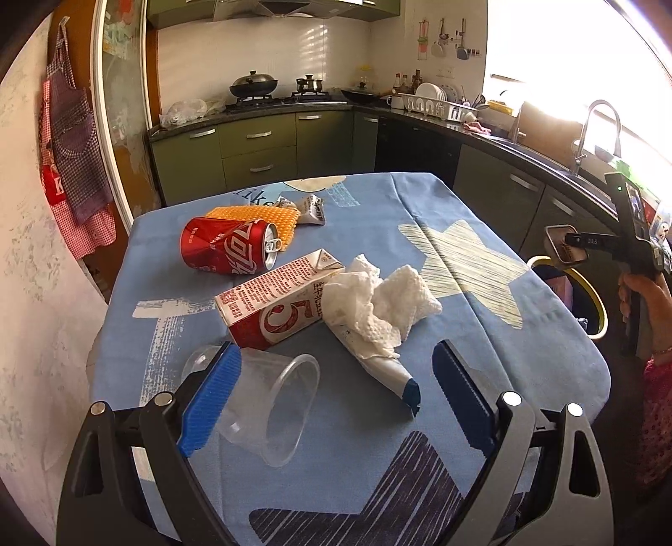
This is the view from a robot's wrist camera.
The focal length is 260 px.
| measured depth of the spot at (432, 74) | 1267 mm |
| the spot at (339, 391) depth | 195 mm |
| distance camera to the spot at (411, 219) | 400 mm |
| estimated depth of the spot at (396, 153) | 1239 mm |
